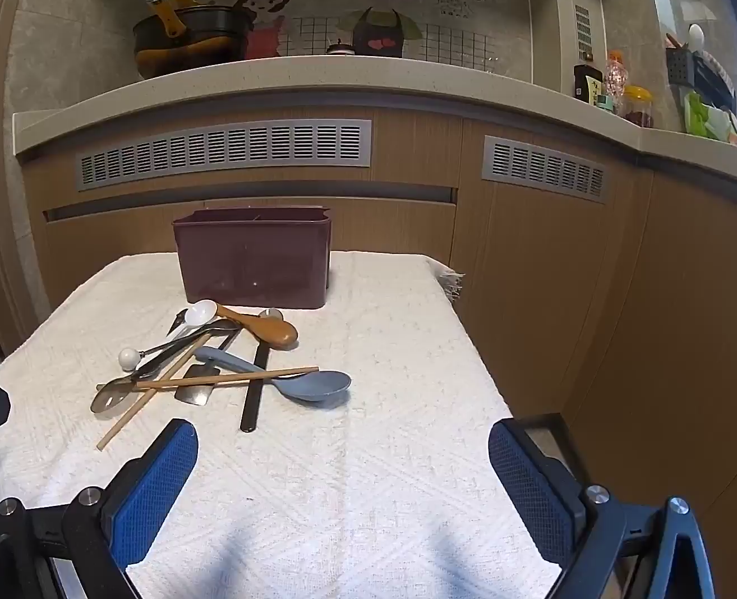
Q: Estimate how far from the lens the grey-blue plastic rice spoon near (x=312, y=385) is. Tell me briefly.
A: It's about 265 mm away.
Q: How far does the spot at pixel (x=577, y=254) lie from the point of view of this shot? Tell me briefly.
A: 620 mm from the camera.
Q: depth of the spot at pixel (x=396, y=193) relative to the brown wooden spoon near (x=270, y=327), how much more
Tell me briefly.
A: Around 237 mm deeper.
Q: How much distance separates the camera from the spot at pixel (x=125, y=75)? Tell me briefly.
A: Approximately 760 mm.
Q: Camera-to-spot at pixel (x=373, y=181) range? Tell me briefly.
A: It's 553 mm away.
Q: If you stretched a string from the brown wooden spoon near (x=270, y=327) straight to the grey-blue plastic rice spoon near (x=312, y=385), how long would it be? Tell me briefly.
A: Approximately 92 mm.
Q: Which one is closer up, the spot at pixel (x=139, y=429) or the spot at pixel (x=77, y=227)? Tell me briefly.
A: The spot at pixel (x=139, y=429) sits closer.
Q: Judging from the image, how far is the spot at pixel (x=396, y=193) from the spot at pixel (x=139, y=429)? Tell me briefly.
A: I get 504 mm.
